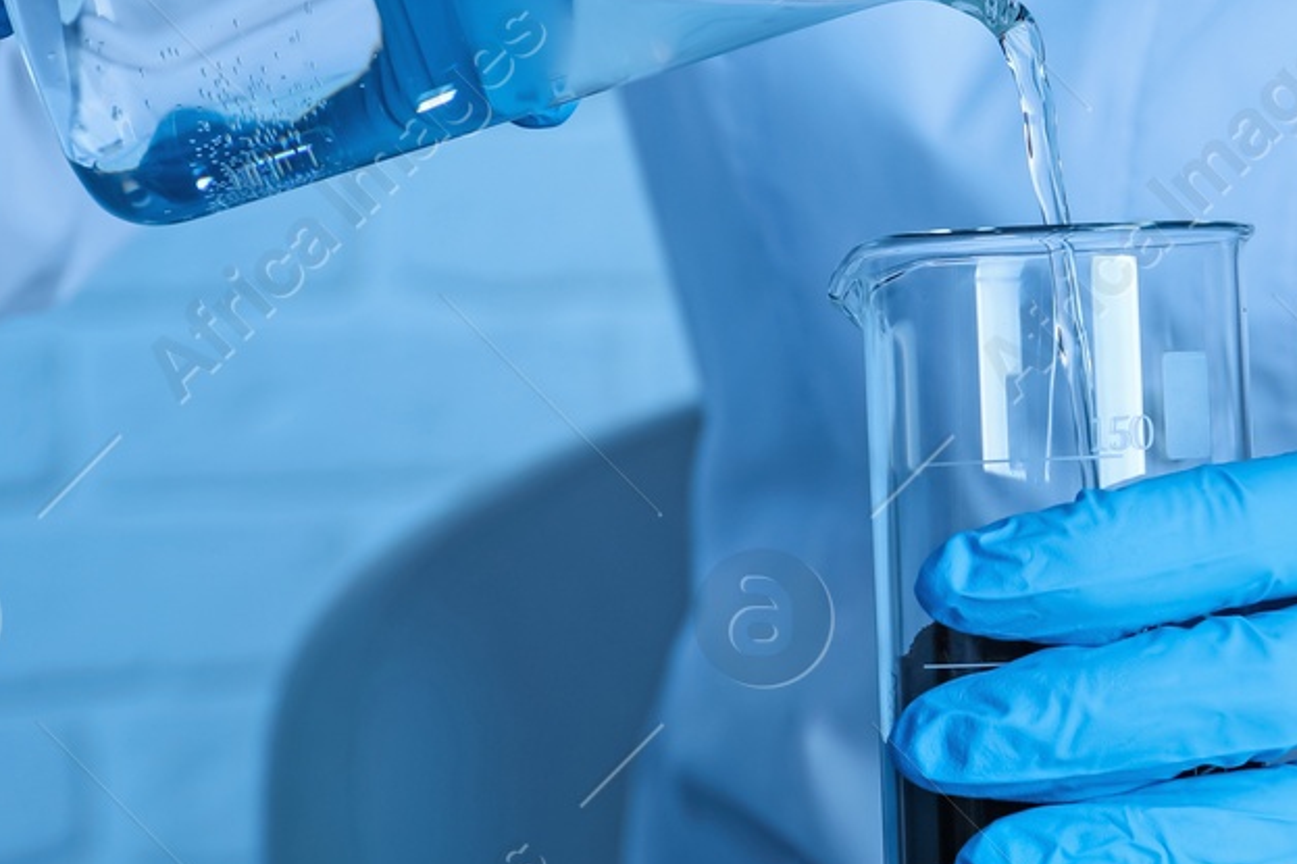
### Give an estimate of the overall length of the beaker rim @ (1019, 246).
0.066m

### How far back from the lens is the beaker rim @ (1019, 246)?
0.604m

